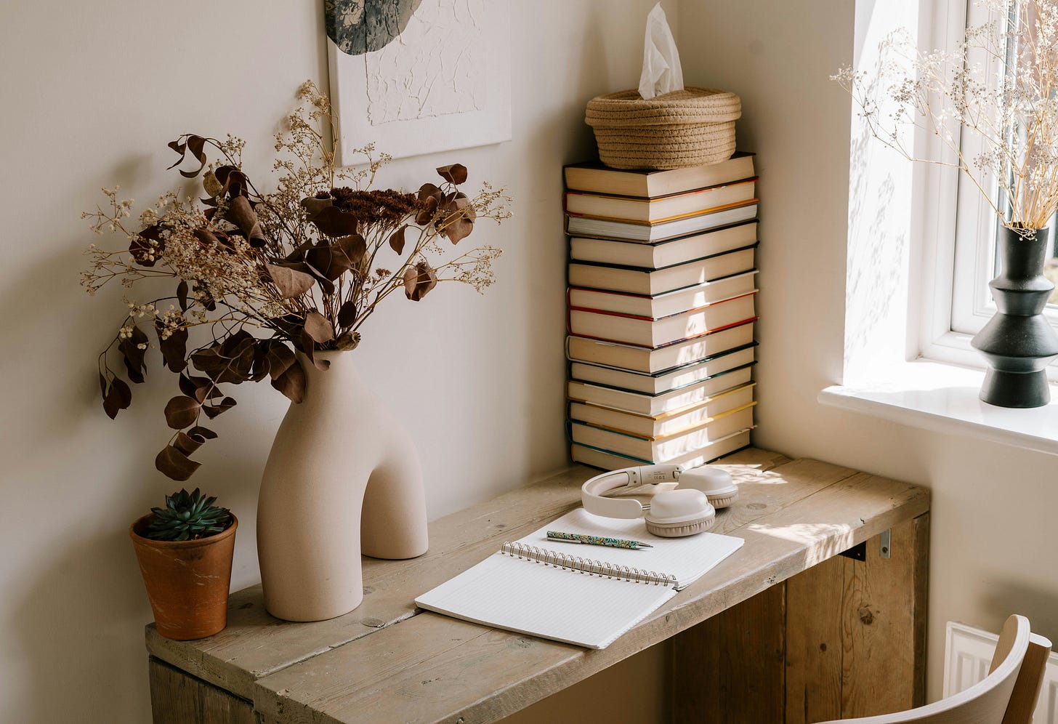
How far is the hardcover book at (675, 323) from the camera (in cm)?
178.9
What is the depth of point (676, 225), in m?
1.749
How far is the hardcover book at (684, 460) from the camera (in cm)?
186.2
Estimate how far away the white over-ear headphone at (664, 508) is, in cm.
162.8
